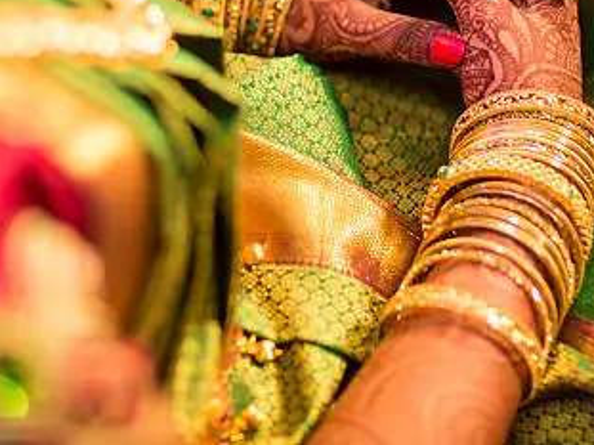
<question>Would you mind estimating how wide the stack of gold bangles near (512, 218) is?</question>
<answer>66 mm.</answer>
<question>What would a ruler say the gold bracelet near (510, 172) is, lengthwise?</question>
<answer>63 mm.</answer>
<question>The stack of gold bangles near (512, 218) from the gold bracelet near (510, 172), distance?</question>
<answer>20 mm.</answer>
